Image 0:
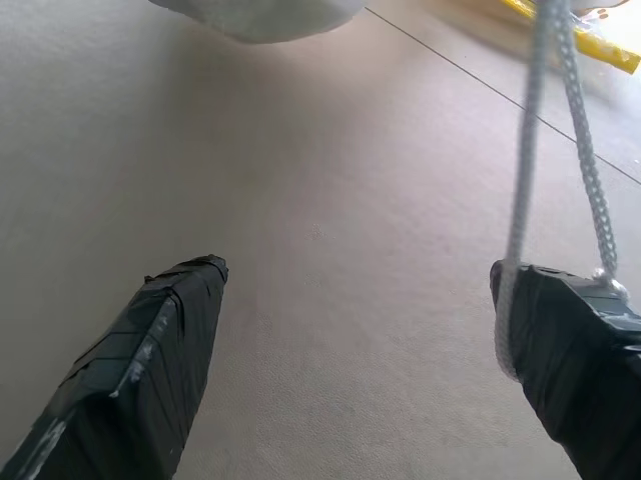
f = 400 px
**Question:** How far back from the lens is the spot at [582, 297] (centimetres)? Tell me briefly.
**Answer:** Maybe 6.7 cm.

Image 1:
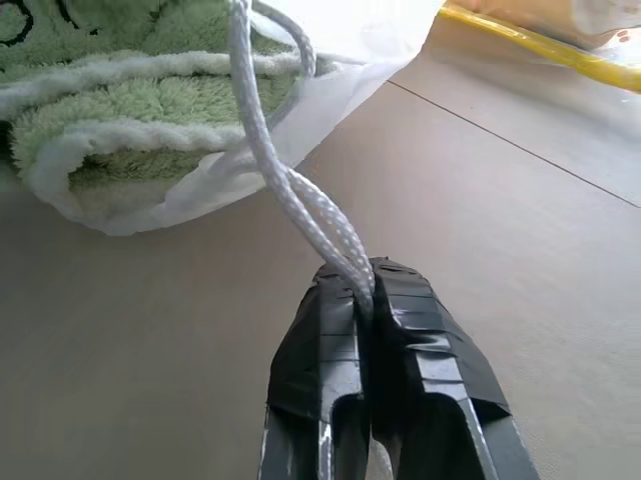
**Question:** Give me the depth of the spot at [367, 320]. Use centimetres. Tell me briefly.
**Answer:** Estimated at 7.0 cm.

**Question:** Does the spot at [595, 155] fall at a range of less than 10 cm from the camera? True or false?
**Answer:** False.

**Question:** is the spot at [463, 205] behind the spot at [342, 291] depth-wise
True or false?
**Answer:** True.

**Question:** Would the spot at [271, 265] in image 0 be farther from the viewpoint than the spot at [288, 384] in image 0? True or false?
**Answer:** True.

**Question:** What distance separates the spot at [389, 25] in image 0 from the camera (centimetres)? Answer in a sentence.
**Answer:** The depth is 26.1 cm.

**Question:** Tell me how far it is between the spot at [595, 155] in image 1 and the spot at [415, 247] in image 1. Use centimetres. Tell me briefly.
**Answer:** Close to 13.3 cm.

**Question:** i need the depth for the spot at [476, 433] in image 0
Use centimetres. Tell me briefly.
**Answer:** 12.9 cm, roughly.

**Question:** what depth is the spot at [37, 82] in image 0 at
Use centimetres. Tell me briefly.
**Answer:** Roughly 16.7 cm from the viewpoint.

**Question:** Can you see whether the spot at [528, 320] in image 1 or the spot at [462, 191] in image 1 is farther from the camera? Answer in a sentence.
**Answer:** The spot at [462, 191] in image 1 is further away.

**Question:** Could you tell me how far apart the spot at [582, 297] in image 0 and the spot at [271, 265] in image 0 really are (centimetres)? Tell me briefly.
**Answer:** Around 9.8 cm.

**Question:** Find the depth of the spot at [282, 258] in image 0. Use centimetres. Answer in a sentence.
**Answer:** The camera is 14.7 cm from the spot at [282, 258] in image 0.

